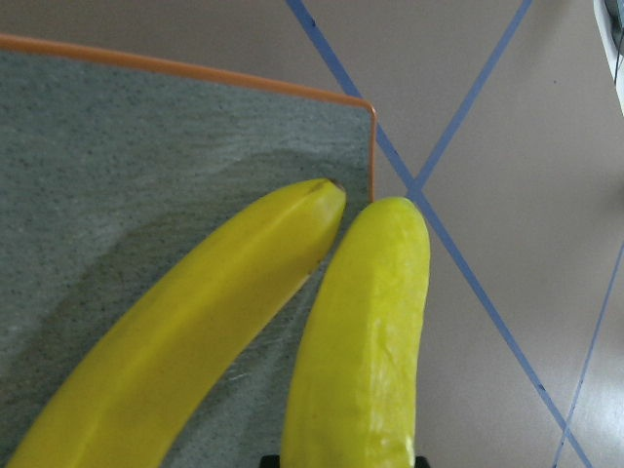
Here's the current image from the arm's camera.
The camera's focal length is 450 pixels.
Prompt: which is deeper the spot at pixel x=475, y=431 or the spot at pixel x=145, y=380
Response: The spot at pixel x=475, y=431

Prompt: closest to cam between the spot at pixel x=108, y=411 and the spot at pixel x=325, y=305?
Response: The spot at pixel x=108, y=411

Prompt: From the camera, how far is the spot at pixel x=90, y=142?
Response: 14.9 centimeters

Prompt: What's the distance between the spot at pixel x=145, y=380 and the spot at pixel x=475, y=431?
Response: 35.2 centimeters

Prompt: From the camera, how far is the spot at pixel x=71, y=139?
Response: 14.5 centimeters

